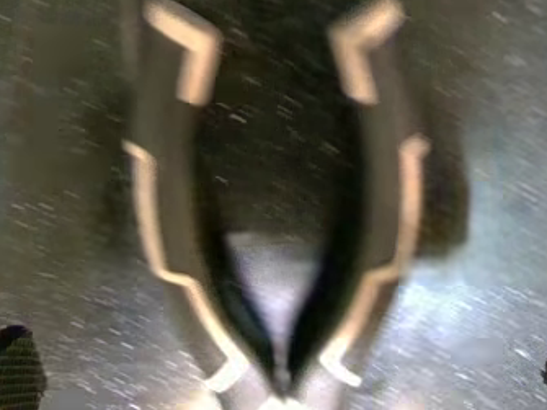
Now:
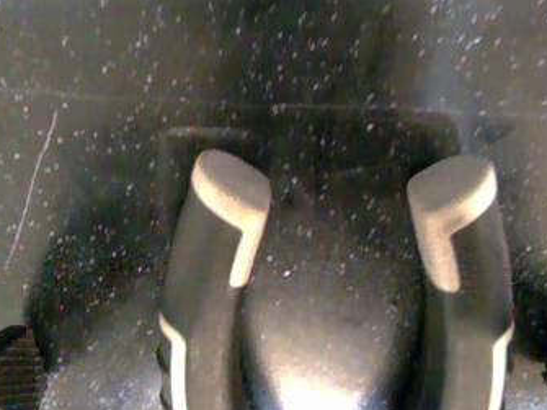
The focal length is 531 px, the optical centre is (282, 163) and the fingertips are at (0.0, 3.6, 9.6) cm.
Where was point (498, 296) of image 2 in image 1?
[406, 109]
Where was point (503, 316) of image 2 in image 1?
[410, 124]
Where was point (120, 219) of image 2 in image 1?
[93, 73]
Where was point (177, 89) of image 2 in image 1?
out of view
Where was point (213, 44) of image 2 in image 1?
out of view
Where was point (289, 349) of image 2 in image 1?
[244, 188]
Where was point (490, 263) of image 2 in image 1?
[399, 81]
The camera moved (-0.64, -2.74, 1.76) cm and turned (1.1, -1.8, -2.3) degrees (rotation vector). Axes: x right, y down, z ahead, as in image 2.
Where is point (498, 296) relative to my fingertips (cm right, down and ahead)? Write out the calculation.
In image 1: (406, 109)
Lens distortion: small
Without the rotation = (406, 109) rotated by (-1.1, 1.8, 2.3) degrees = (425, 124)
Parallax in y = 124 - 296 = -172 px
Pixels from centre = 124 - 163 = -39 px
Depth = (focal length · move down - pixels from centre · move ahead) / parallax = (531 · (-2.74) - (-39) · 1.76) / (-172) = (-1454.94 - (-68.64)) / (-172) = -1386.3 / (-172) = 8.1 cm
Right of the camera = (x - centre x) · depth / focal length = (498 - 282) · 8.1 / 531 = 3.3 cm
Down from the camera = (y - centre y) · depth / focal length = (296 - 163) · 8.1 / 531 = 2.0 cm
From the fingertips = (right, down, depth) - fingertips = (3.3, 2.0, 8.1) - (0.0, 3.6, 9.6) = (3.3, -1.6, -1.5) cm
Is that point where the fingertips would close? no
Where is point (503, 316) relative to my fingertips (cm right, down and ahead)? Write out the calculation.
In image 1: (410, 124)
Lens distortion: small
Without the rotation = (410, 124) rotated by (-1.1, 1.8, 2.3) degrees = (429, 139)
Parallax in y = 139 - 316 = -177 px
Pixels from centre = 139 - 163 = -24 px
Depth = (focal length · move down - pixels from centre · move ahead) / parallax = (531 · (-2.74) - (-24) · 1.76) / (-177) = (-1454.94 - (-42.24)) / (-177) = -1412.7 / (-177) = 8.0 cm
Right of the camera = (x - centre x) · depth / focal length = (503 - 282) · 8.0 / 531 = 3.3 cm
Down from the camera = (y - centre y) · depth / focal length = (316 - 163) · 8.0 / 531 = 2.3 cm
From the fingertips = (right, down, depth) - fingertips = (3.3, 2.3, 8.0) - (0.0, 3.6, 9.6) = (3.3, -1.3, -1.6) cm
Is that point where the fingertips would close? no
